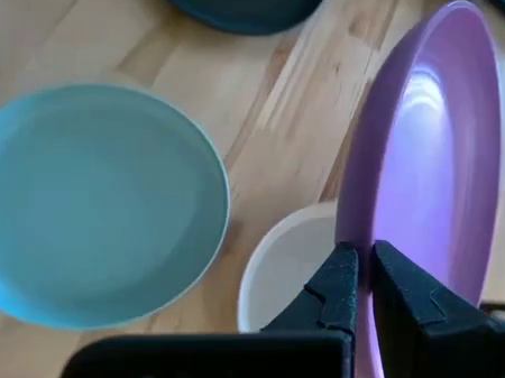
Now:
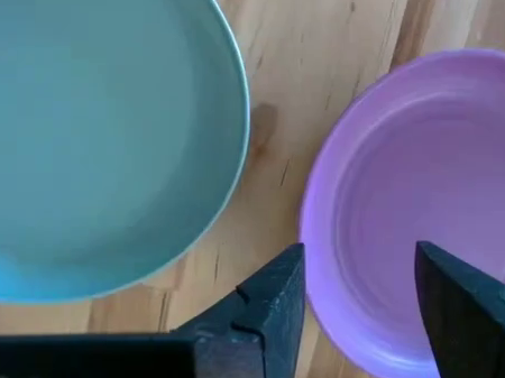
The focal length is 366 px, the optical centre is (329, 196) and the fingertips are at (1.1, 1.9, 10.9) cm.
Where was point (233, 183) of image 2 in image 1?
[213, 256]
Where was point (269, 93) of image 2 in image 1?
[239, 212]
